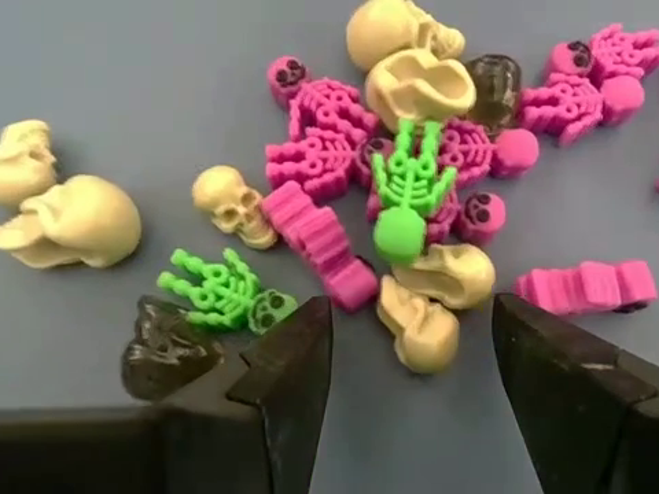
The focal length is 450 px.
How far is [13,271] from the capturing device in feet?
0.399

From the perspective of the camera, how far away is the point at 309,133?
12.0cm

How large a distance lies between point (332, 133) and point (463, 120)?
0.035 metres

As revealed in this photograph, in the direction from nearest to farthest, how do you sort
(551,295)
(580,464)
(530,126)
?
(580,464), (551,295), (530,126)

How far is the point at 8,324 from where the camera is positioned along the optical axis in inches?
4.63

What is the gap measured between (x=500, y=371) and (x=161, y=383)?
0.247 feet

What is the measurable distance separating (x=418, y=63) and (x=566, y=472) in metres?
0.097

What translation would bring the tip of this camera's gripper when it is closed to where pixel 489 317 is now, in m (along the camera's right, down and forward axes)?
(0.020, 0.000, 0.001)

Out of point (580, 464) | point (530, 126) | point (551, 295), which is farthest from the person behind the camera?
point (530, 126)

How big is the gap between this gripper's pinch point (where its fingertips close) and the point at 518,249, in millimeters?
35

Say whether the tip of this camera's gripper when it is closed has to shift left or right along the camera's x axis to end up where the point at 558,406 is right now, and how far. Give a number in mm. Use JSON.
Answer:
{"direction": "right", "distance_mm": 19}

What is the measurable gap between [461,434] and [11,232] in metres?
0.115

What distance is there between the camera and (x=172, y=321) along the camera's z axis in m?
0.104

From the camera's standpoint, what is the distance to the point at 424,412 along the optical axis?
4.09 inches

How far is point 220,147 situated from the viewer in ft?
0.423

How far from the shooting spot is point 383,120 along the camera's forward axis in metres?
0.118

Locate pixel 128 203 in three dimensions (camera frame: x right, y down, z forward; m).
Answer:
(-0.049, -0.011, 0.115)

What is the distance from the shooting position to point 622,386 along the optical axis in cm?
5.9

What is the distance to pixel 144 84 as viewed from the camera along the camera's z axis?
0.450 feet

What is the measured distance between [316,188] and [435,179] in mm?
30

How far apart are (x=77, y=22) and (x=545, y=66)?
0.479ft

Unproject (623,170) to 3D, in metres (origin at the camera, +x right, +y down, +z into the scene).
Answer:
(0.084, -0.022, 0.118)

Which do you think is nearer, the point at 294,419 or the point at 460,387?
the point at 294,419

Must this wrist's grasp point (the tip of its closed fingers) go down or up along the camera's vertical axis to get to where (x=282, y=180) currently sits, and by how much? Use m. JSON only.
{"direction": "up", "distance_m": 0.035}

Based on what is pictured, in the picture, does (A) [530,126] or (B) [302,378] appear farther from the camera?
(A) [530,126]

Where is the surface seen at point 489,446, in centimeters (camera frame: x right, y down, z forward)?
(3.7, 4.7, 10.0)
